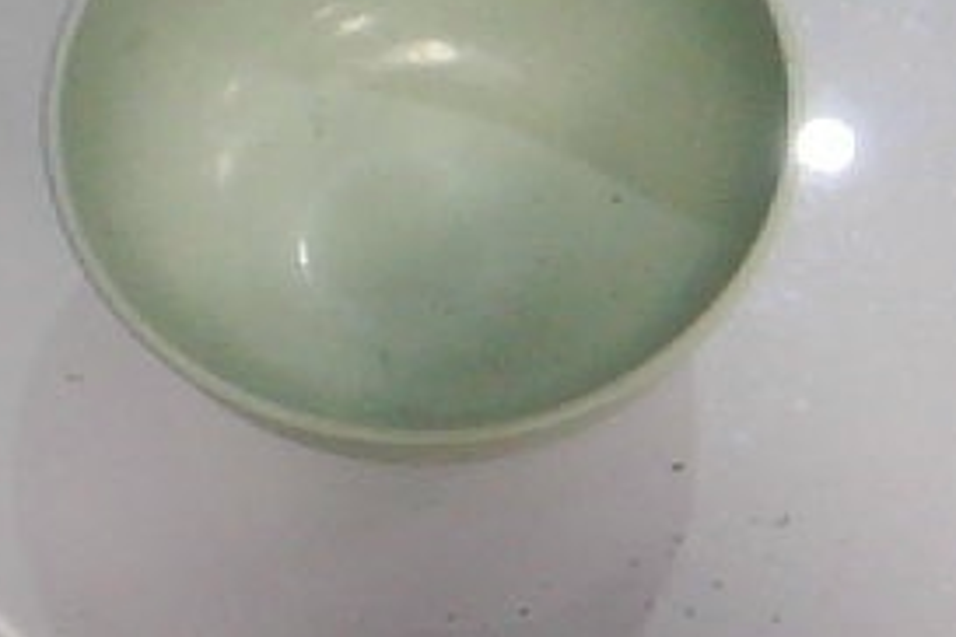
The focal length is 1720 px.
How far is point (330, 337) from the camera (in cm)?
34.4
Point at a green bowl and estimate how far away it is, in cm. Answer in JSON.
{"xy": [421, 89], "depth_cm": 35.7}
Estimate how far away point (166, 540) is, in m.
0.343
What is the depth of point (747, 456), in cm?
34.9
